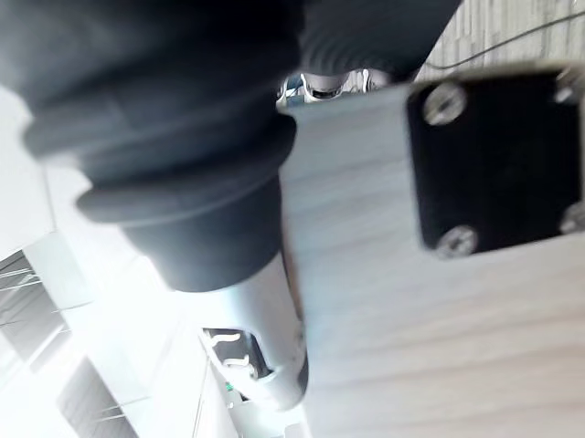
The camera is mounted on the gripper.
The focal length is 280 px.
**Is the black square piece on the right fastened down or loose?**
It is fastened down with screws.

**closer to camera: the spot at pixel (399,379) or the black latch plate located at (494,155)? Answer in JSON.**
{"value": "black latch plate located at (494,155)"}

**Give the depth of the spot at pixel (335,172) relative to the camera. Answer in cm. Answer in JSON.**
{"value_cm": 7.2}

**At what distance from the camera does the spot at pixel (559,343) appear, in cm? Answer in JSON.**
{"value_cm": 8.8}

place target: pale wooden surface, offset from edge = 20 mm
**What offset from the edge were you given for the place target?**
20 mm

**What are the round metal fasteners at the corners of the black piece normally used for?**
They are screws, used to hold parts firmly together.

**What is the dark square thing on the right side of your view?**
A black plate with screws

